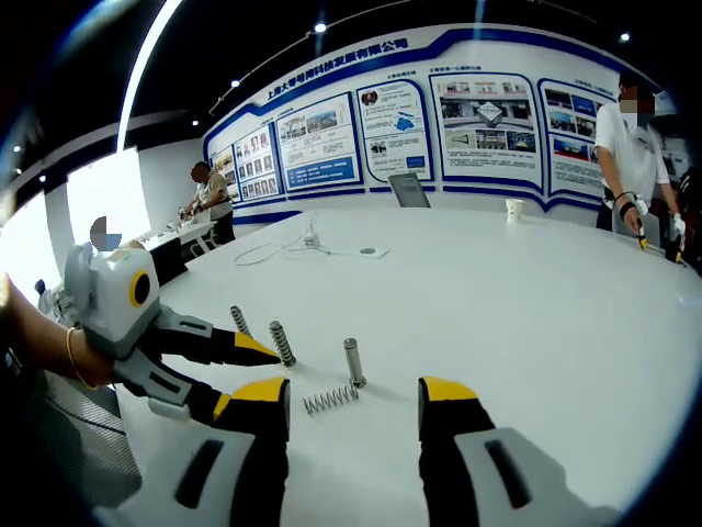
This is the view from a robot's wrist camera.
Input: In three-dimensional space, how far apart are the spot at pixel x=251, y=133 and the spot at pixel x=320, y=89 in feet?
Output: 4.6
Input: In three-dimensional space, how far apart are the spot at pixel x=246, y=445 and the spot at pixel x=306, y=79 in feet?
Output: 10.2
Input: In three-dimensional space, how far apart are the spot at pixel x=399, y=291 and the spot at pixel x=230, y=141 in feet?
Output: 13.7
